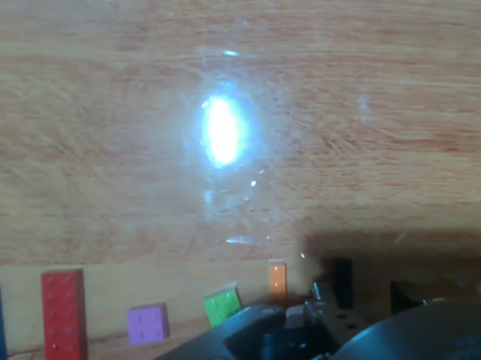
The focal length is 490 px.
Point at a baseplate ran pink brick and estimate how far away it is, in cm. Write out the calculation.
Location: (146, 317)
Endpoints: (129, 326), (167, 321)
Apparent size = √((167 - 129)² + (326 - 321)²) = 38 px
True size ≈ 1.8 cm
Depth = focal length × true size / apparent size = 490 × 1.8 / 38 = 23.2 cm
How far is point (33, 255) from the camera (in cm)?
24.1
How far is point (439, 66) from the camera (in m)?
0.246
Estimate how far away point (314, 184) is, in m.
0.245
